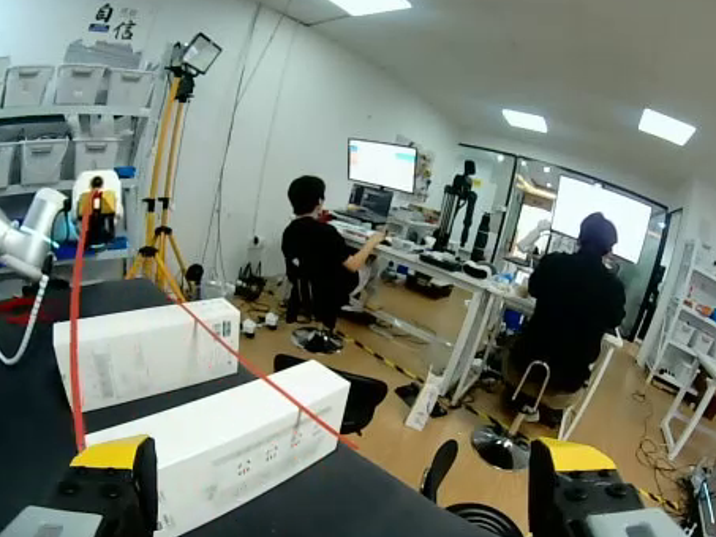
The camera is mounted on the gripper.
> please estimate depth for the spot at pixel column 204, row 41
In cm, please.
Estimated at 138.0 cm.
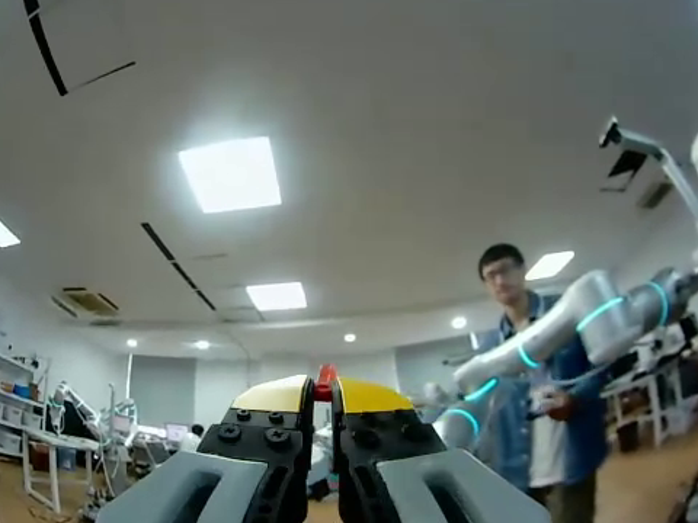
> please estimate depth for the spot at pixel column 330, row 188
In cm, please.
Estimated at 210.1 cm.
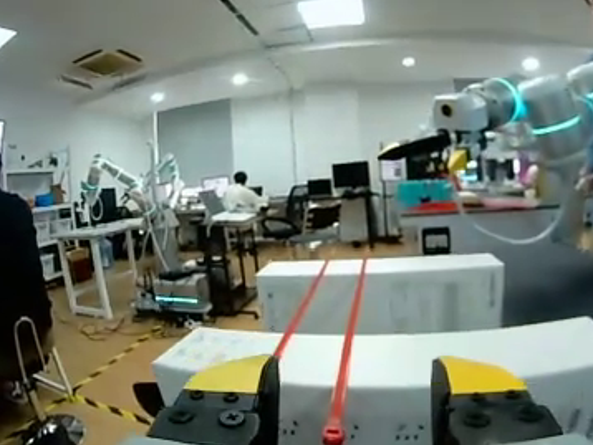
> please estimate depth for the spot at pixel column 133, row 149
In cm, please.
Estimated at 574.3 cm.
